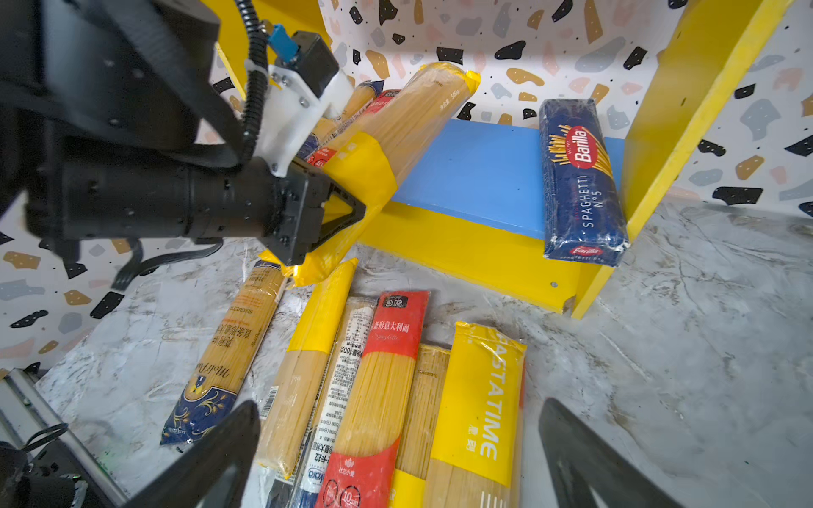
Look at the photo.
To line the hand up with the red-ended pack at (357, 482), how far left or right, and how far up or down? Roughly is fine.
4 cm left, then 24 cm down.

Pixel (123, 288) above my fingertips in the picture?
Yes.

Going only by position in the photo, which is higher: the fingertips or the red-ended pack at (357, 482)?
The fingertips.

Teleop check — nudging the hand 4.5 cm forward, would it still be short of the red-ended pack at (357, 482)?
Yes.

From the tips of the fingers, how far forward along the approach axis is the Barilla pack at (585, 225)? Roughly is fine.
19 cm.

